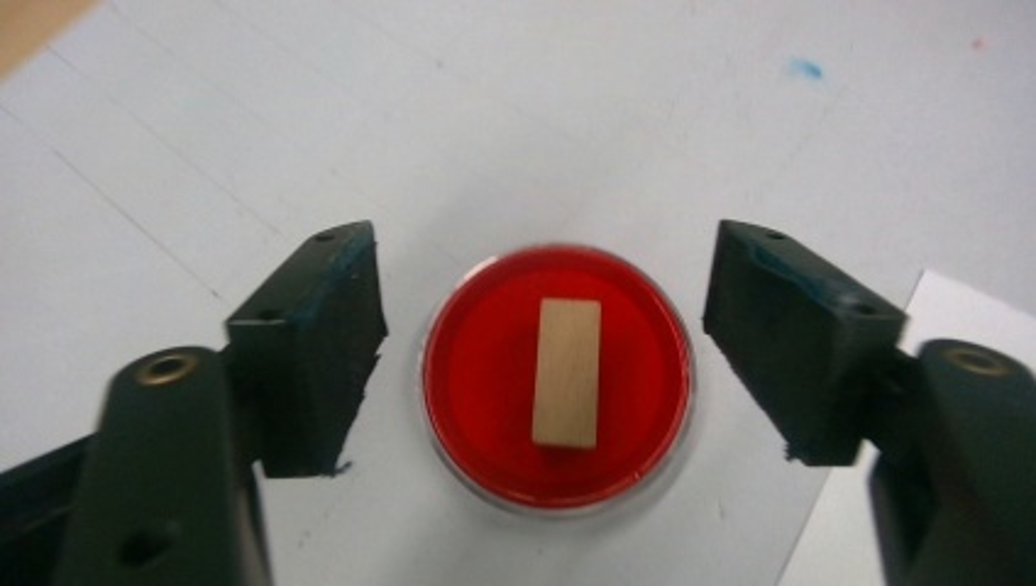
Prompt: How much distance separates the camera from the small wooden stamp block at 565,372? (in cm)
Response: 13 centimetres

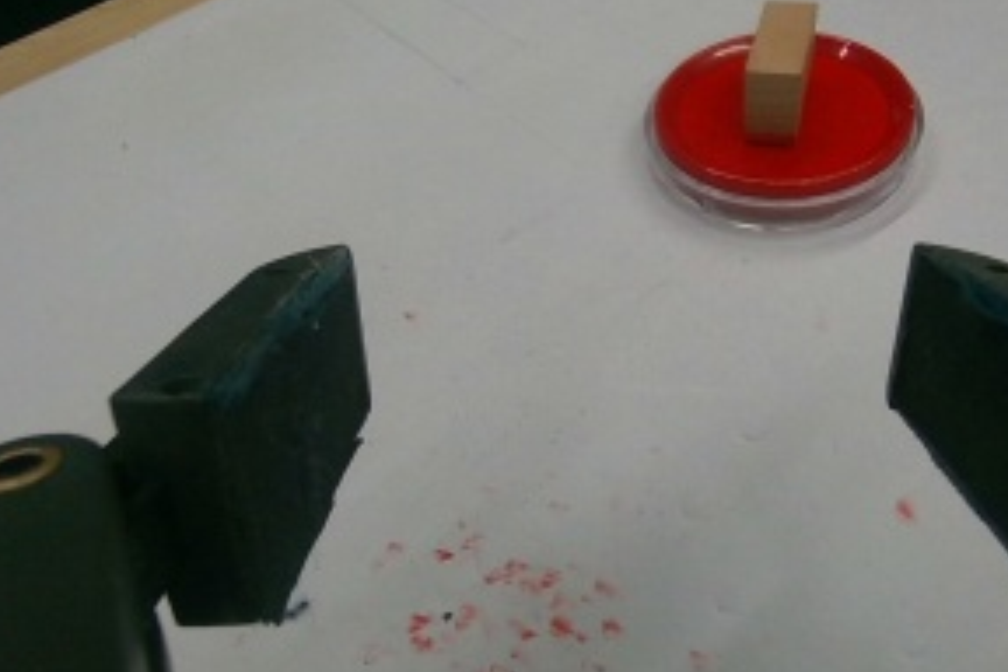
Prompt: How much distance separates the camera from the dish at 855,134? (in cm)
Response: 22 centimetres

